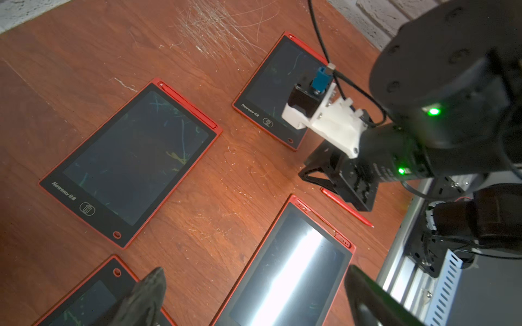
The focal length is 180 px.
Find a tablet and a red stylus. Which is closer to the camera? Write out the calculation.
Tablet: at (113, 181), depth ≈ 26.4 cm
Red stylus: at (363, 220), depth ≈ 33.0 cm
Comparison: 26.4 < 33.0
Answer: tablet
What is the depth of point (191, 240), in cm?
26.8
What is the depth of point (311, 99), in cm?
18.8
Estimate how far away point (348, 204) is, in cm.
33.3
